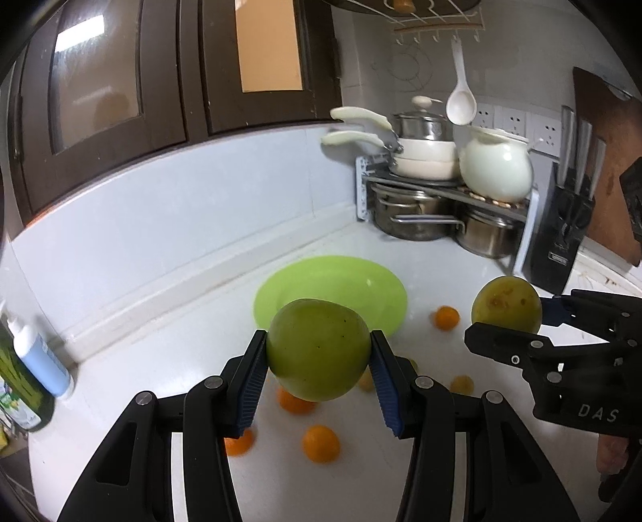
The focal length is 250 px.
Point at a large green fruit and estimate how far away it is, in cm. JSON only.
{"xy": [317, 341], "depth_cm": 9.1}
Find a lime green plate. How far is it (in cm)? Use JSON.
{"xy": [355, 283], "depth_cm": 39.1}
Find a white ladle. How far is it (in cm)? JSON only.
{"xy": [462, 104], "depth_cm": 35.8}
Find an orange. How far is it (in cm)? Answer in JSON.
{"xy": [322, 446], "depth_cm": 16.8}
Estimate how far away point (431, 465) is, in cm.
4.0
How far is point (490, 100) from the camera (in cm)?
36.7
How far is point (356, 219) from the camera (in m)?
0.614
